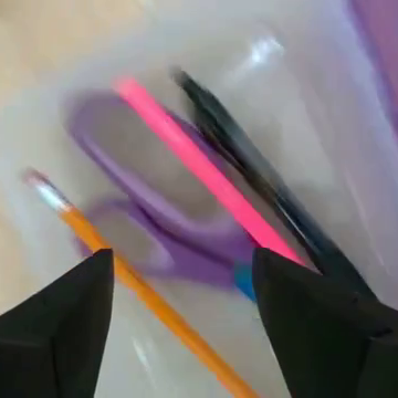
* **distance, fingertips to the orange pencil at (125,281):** 6.4 cm.
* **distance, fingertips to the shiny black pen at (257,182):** 5.4 cm.
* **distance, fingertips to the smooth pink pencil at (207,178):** 4.1 cm.
